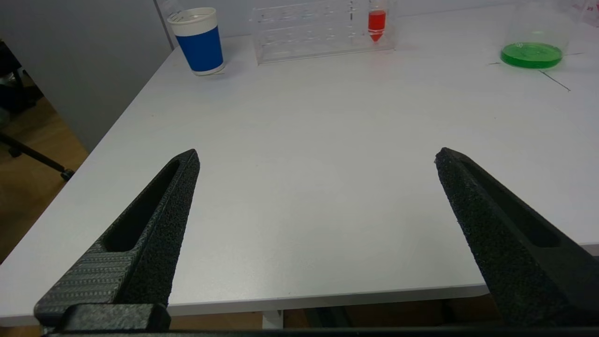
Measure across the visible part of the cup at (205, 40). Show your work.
Actual size ≈ 6.6 cm
Edges: (180, 44), (219, 38)
Apparent size = sqrt((219 - 180)^2 + (44 - 38)^2) = 39 px
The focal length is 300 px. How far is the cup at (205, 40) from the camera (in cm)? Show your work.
Depth = focal length * actual size / apparent size = 300 * 6.6 / 39 = 50.8 cm
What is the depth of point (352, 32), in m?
0.55
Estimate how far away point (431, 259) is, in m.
0.22
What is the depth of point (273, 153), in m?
0.34
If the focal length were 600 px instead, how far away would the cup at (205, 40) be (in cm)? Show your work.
Depth = focal length * actual size / apparent size = 600 * 6.6 / 39 = 101.5 cm
